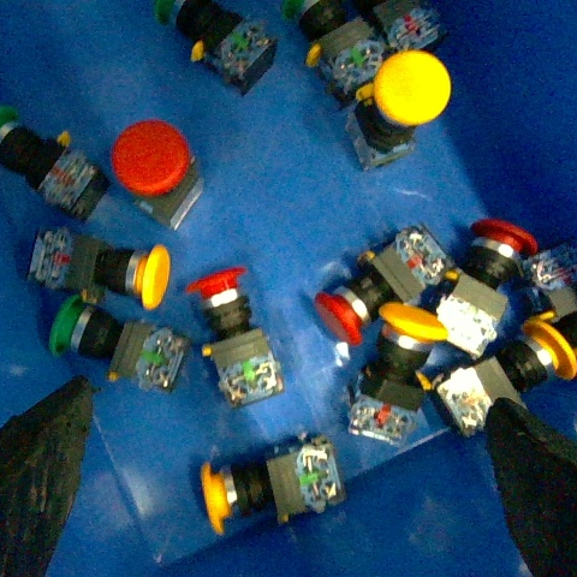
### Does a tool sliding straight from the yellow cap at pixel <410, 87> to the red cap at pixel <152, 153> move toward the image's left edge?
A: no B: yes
B

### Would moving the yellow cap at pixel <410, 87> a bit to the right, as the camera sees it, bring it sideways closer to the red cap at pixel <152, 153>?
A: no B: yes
A

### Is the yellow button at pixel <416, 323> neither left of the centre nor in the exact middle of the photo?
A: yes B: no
A

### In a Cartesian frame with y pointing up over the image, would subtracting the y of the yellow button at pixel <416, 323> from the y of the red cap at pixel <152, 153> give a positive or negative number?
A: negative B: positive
B

